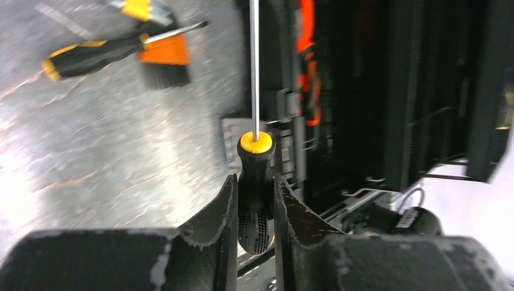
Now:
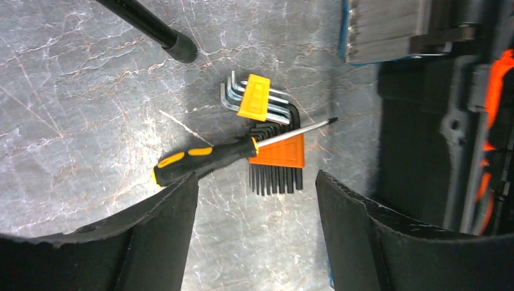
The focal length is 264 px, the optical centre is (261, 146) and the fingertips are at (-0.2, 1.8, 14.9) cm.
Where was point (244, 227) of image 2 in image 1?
[146, 125]
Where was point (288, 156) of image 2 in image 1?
[174, 56]
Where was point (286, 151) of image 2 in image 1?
[172, 51]
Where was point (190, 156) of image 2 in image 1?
[83, 46]
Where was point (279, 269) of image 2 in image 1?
[184, 162]
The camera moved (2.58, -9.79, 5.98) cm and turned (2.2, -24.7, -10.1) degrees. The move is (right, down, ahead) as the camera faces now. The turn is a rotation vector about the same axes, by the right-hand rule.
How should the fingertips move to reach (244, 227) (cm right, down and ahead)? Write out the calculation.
Same point in image 1: (146, 125)
Lens distortion: small
With the camera's turn undone = (146, 125) rotated by (-2.2, 24.7, 10.1) degrees = (270, 128)
Parallax in y = 128 − 227 = -99 px
Pixels from centre = 128 − 146 = -18 px
Depth = (focal length × move down − pixels from centre × move ahead) ÷ parallax = (264 × (-9.79) − (-18) × 5.98) ÷ (-99) = (-2584.56 − (-107.64)) ÷ (-99) = -2476.92 ÷ (-99) = 25.0 cm
Right of the camera = (x − centre x) × depth ÷ focal length = (244 − 261) × 25.0 ÷ 264 = -1.6 cm
Down from the camera = (y − centre y) × depth ÷ focal length = (227 − 146) × 25.0 ÷ 264 = 7.7 cm
From the fingertips = (right, down, depth) − fingertips = (-1.6, 7.7, 25.0) − (-0.2, 1.8, 14.9) = (-1.4, 5.9, 10.1) cm
Is that point where the fingertips would close? no
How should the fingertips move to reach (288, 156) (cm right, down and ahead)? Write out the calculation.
Same point in image 1: (174, 56)
Lens distortion: small
With the camera's turn undone = (174, 56) rotated by (-2.2, 24.7, 10.1) degrees = (306, 67)
Parallax in y = 67 − 156 = -89 px
Pixels from centre = 67 − 146 = -79 px
Depth = (focal length × move down − pixels from centre × move ahead) ÷ parallax = (264 × (-9.79) − (-79) × 5.98) ÷ (-89) = (-2584.56 − (-472.42)) ÷ (-89) = -2112.14 ÷ (-89) = 23.7 cm
Right of the camera = (x − centre x) × depth ÷ focal length = (288 − 261) × 23.7 ÷ 264 = 2.4 cm
Down from the camera = (y − centre y) × depth ÷ focal length = (156 − 146) × 23.7 ÷ 264 = 0.9 cm
From the fingertips = (right, down, depth) − fingertips = (2.4, 0.9, 23.7) − (-0.2, 1.8, 14.9) = (2.6, -0.9, 8.8) cm
Is that point where the fingertips would close? no
